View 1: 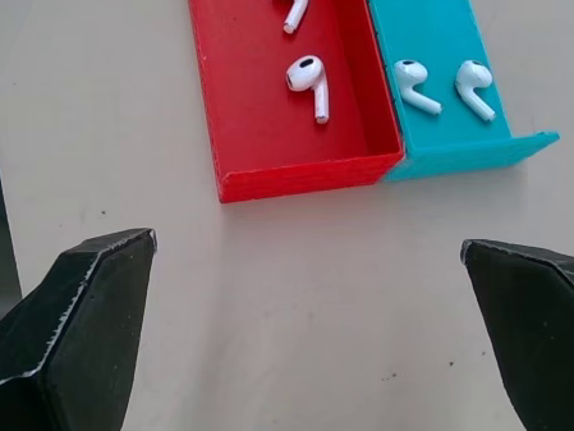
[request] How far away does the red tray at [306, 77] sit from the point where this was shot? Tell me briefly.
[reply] 22.6cm.
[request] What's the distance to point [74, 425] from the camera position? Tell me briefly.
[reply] Around 6.3cm.
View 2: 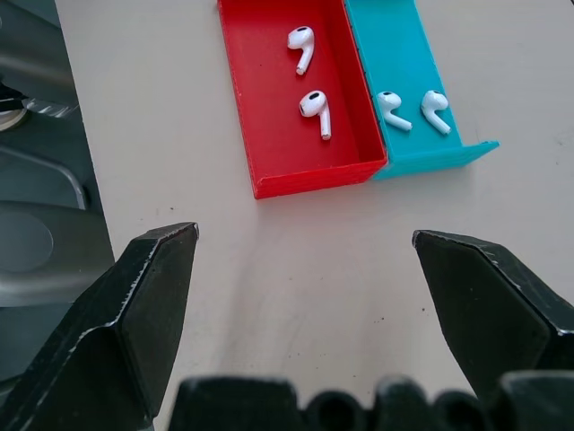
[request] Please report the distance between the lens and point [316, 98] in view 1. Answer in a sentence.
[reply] The depth is 23.1cm.
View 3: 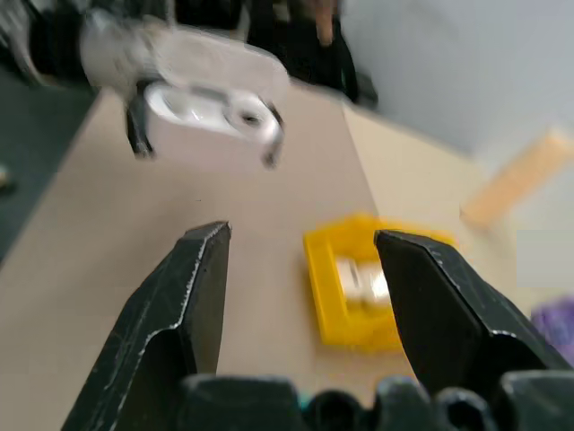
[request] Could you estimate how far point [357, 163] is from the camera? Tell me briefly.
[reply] 59.0cm, roughly.
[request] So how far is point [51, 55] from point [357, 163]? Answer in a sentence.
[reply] The distance is about 43.9cm.
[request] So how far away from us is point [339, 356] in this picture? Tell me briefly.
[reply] 32.4cm, roughly.
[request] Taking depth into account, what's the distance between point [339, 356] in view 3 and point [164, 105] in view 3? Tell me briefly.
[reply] Estimated: 27.1cm.
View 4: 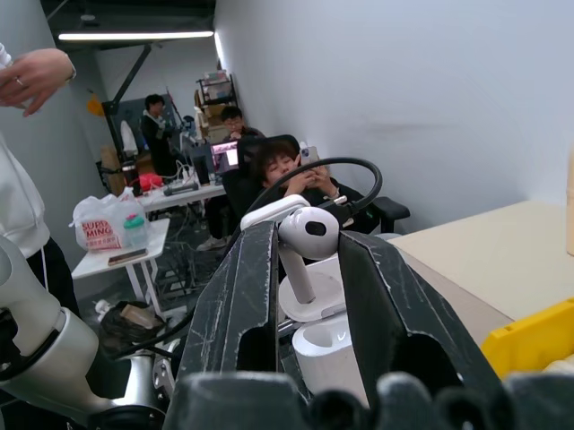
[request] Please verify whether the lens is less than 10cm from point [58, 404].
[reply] No.
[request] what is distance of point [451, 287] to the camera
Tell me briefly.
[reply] Depth: 55.5cm.
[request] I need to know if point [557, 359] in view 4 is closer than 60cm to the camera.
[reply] Yes.
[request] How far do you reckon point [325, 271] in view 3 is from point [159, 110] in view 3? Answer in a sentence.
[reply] I'd say 23.7cm.
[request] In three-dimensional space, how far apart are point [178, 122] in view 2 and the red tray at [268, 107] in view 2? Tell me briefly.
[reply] Approximately 5.7cm.
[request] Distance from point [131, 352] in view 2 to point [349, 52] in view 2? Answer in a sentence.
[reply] It comes to 21.6cm.
